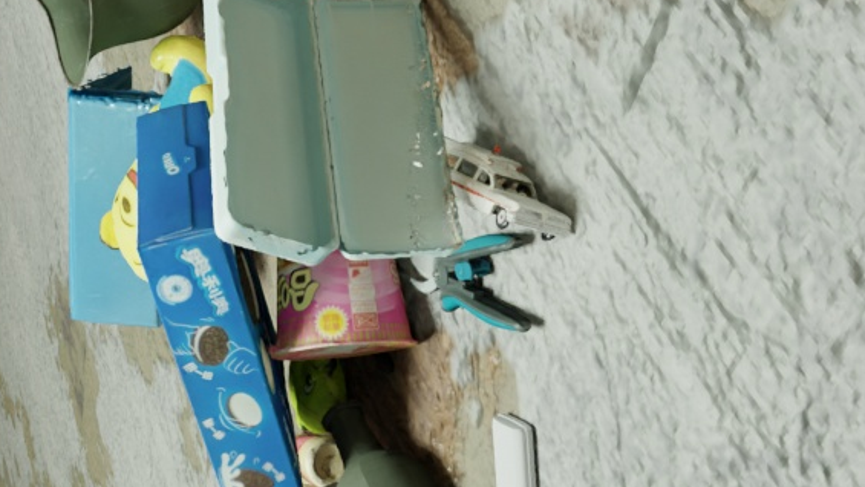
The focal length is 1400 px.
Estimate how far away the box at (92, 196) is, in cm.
131.6
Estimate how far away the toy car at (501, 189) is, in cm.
77.0
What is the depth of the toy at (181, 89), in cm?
115.6
